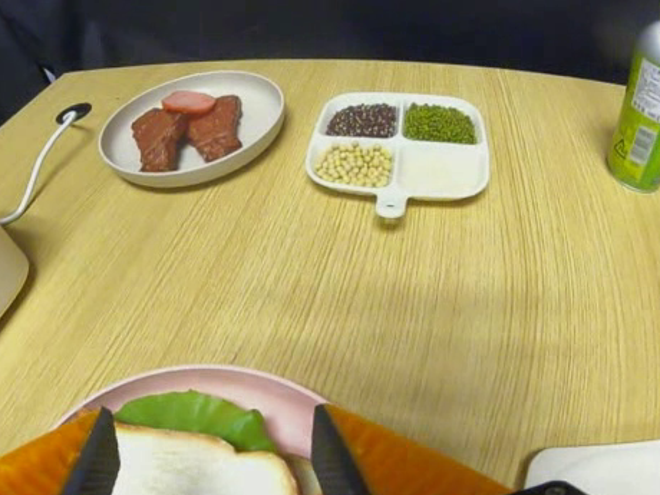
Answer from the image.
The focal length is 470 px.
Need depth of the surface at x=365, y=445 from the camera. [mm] Looks like 121 millimetres.
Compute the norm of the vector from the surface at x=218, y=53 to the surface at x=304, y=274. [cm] Just about 60.6 centimetres.
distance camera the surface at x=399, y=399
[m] Maybe 0.261 metres.
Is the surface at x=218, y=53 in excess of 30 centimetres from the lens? yep
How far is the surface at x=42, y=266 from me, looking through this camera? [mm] The camera is 355 millimetres from the surface at x=42, y=266.
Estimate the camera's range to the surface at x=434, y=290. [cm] 31.2 centimetres or so.
